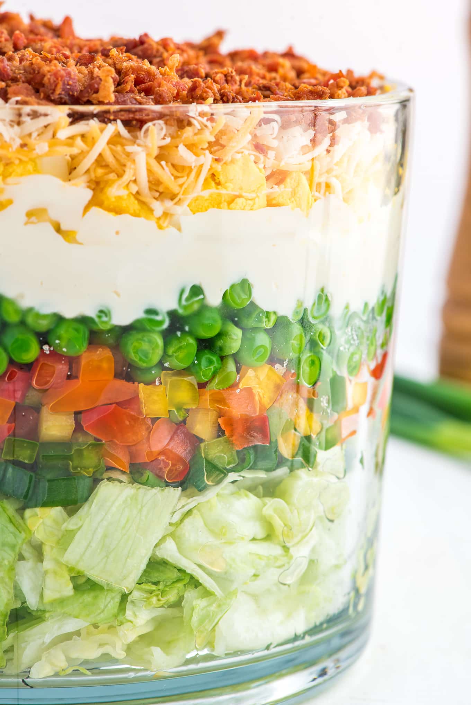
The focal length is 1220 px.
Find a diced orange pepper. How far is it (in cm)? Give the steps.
Position in the image: (88, 395)
Endpoints: (42, 400), (138, 388)
Span in pixels = √((138 - 42)² + (400 - 388)²) = 97 px
True span ≈ 1.9 cm
Distance from the camera = focal length × true span / span in pixels = 1220 × 1.9 / 97 = 23.9 cm
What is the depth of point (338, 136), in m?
0.254
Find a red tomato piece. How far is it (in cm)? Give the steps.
Position in the image: (115, 424)
Endpoints: (82, 417), (148, 431)
Span in pixels = √((148 - 82)² + (431 - 417)²) = 67 px
True span ≈ 1.4 cm
Distance from the camera = focal length × true span / span in pixels = 1220 × 1.4 / 67 = 25.5 cm
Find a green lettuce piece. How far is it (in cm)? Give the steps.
Position in the image: (118, 531)
Endpoints: (82, 571), (159, 488)
Span in pixels = √((159 - 82)² + (571 - 488)²) = 113 px
True span ≈ 2.3 cm
Distance from the camera = focal length × true span / span in pixels = 1220 × 2.3 / 113 = 24.8 cm
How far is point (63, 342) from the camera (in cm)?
24.1
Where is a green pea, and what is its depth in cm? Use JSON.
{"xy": [142, 348], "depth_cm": 24.3}
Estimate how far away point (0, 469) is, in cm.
24.9
